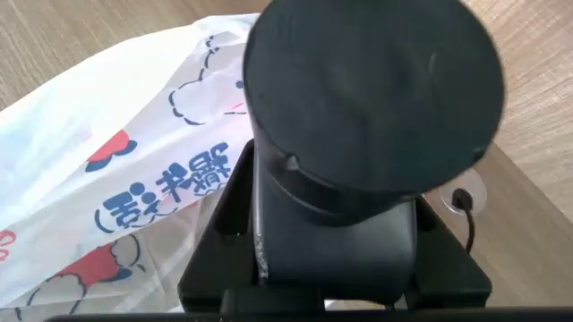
Looking at this photo, what's the depth of the spot at (470,290) (inches)? Answer in a sentence. It's about 2.9 inches away.
Looking at this photo, what's the depth of the spot at (431,237) (inches)? Answer in a sentence. It's about 3.4 inches away.
Looking at this photo, what's the depth of the spot at (443,242) (inches)? Answer in a sentence. It's about 3.3 inches away.
Looking at this photo, what's the depth of the spot at (266,88) (inches)? Answer in a sentence. It's about 1.9 inches away.
Looking at this photo, what's the depth of the spot at (423,286) (inches)? Answer in a sentence. It's about 2.9 inches away.
Looking at this photo, what's the depth of the spot at (437,272) (inches)? Answer in a sentence. It's about 3.0 inches away.
How far is the spot at (423,286) located from the spot at (431,237) (inches)? Tell me briefly. Around 0.7 inches, point to point.
Report the point-to-point distance between the spot at (470,290) and the spot at (437,272). Report lengths in inches. Tell me briefly. Somewhere around 0.3 inches.
